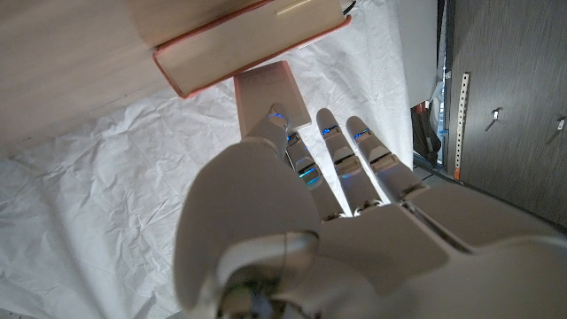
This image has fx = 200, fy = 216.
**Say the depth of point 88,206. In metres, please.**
around 0.666 m

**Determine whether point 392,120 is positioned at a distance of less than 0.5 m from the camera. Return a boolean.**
false

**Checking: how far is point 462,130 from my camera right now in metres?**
around 1.623 m

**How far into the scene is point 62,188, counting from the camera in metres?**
around 0.618 m

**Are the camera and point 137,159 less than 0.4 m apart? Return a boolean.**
false

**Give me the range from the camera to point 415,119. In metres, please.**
around 1.846 m

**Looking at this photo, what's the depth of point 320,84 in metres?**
around 0.698 m

